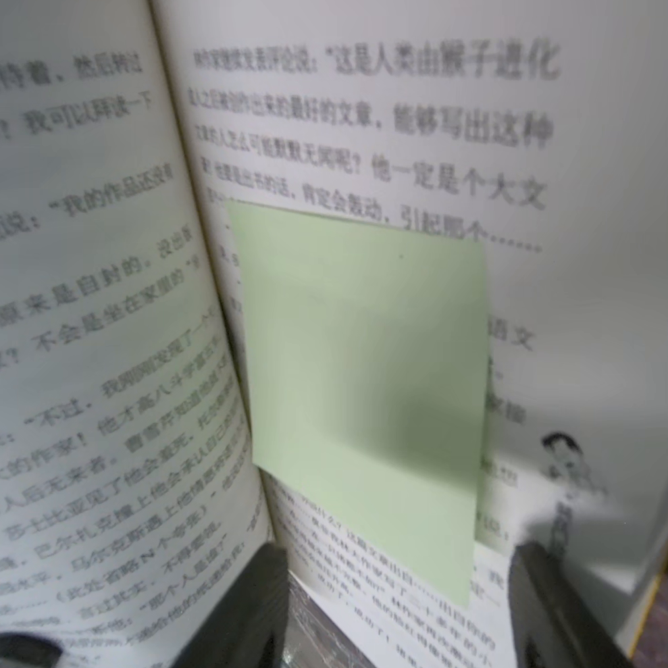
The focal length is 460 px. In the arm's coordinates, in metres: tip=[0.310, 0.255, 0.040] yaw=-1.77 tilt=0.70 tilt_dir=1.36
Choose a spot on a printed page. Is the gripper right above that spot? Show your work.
Printed page: pixel (4, 435)
Where the gripper would land: (439, 519)
Offset right in the picture ≈ -0.075 m
Offset up in the picture ≈ 0.019 m
Picture right, in the arm's axes = (cos(yaw), sin(yaw)) = (cos(-1.77), sin(-1.77)) = (-0.198, -0.980)
Picture up, in the arm's axes = (-sin(yaw), cos(yaw)) = (0.980, -0.198)
Move = offset right × picture right + offset up × picture up = -0.075 × (-0.198, -0.980) + 0.019 × (0.980, -0.198) = (0.033, 0.070) m
Target = tip + move = (0.310, 0.255) + (0.033, 0.070) = (0.343, 0.325) m
Distance to move = √(0.033² + 0.070²) = 0.077 m
Lined up (within 0.02 m)? 0.077 ≥ 0.02, so no
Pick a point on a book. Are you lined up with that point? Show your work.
Book: pixel (558, 86)
Where the gripper would land: (439, 519)
Offset right in the picture ≈ 0.014 m
Offset up in the picture ≈ 0.086 m
Picture right, in the arm's axes = (cos(yaw), sin(yaw)) = (cos(-1.77), sin(-1.77)) = (-0.198, -0.980)
Picture up, in the arm's axes = (-sin(yaw), cos(yaw)) = (0.980, -0.198)
Move = offset right × picture right + offset up × picture up = 0.014 × (-0.198, -0.980) + 0.086 × (0.980, -0.198) = (0.082, -0.031) m
Target = tip + move = (0.310, 0.255) + (0.082, -0.031) = (0.392, 0.224) m
Distance to move = √(0.082² + (-0.031)²) = 0.088 m
Lined up (within 0.02 m)? 0.088 ≥ 0.02, so no
